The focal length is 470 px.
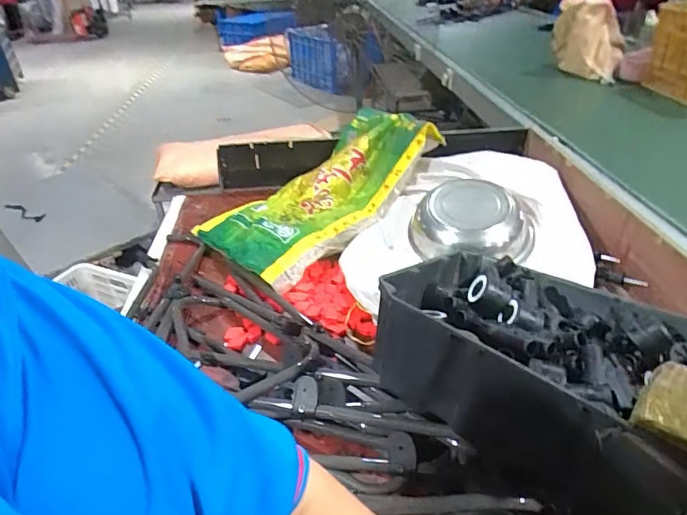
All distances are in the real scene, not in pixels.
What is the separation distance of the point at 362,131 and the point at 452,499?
1.326 meters

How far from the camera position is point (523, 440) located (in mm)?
628

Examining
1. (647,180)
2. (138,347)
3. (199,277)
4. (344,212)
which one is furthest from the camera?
(647,180)

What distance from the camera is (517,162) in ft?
4.843

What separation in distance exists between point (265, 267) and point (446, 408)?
2.288 feet

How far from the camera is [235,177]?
73.82 inches

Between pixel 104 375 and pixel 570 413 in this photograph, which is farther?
pixel 570 413

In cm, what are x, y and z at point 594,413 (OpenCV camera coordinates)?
(27.4, 17.1, 53.4)

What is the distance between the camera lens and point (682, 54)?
1.731m

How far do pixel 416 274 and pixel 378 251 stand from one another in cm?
48.3

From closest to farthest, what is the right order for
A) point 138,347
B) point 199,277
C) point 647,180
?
1. point 138,347
2. point 199,277
3. point 647,180

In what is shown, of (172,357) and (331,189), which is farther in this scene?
(331,189)

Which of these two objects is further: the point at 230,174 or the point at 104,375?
the point at 230,174

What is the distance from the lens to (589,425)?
547 mm

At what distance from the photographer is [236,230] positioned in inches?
57.34

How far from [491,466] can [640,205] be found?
0.818 meters

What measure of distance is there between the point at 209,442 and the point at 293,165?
1.619m

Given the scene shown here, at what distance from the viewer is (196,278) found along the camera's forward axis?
1345 millimetres

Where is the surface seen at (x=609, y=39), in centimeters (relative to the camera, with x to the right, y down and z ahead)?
(118.7, -98.0, 218.7)

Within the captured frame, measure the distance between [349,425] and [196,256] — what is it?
81.7 centimetres

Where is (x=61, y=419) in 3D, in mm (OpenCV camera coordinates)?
(-118, 68, 189)

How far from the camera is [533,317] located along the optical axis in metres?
0.839

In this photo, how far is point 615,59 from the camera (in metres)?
2.316
